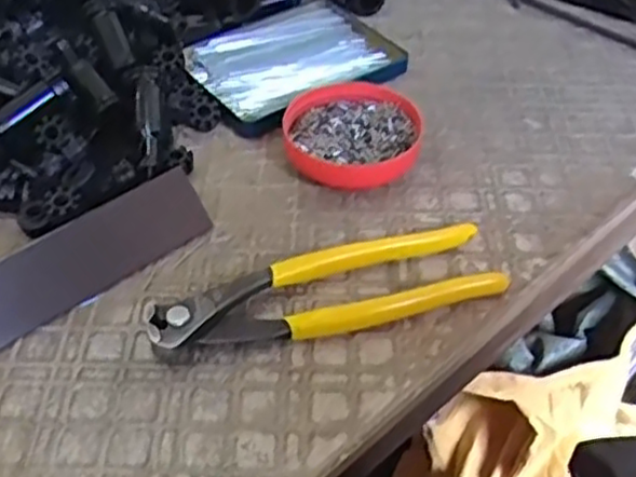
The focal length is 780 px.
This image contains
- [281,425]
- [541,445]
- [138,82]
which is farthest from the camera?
[541,445]

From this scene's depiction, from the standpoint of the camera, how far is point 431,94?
0.510 m

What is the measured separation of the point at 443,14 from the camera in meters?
0.586

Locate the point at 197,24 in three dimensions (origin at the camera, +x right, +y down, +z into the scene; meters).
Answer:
(-0.086, -0.153, 0.553)

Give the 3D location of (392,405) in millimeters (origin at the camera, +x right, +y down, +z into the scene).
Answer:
(32, 71, 330)

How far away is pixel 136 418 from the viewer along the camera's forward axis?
12.81 inches

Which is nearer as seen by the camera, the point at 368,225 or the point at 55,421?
the point at 55,421

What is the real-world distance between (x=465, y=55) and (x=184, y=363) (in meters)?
0.317

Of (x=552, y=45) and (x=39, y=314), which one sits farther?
(x=552, y=45)

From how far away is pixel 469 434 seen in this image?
86.7 centimetres

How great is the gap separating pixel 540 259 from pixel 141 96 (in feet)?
0.772

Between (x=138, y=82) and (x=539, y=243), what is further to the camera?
(x=138, y=82)

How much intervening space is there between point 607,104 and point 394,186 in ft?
0.539

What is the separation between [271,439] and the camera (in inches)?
12.52

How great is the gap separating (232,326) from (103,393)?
0.206 feet

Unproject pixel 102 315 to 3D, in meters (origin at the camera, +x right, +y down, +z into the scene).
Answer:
(-0.102, 0.036, 0.365)

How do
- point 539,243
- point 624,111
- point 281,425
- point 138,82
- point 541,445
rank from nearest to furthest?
point 281,425 < point 539,243 < point 138,82 < point 624,111 < point 541,445

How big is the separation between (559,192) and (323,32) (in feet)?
0.716

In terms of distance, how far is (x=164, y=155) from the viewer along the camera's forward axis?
429 millimetres

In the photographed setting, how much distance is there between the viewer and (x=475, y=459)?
33.80 inches

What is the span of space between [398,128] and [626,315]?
0.351m

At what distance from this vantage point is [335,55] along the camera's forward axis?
538mm

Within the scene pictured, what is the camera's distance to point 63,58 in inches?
18.40
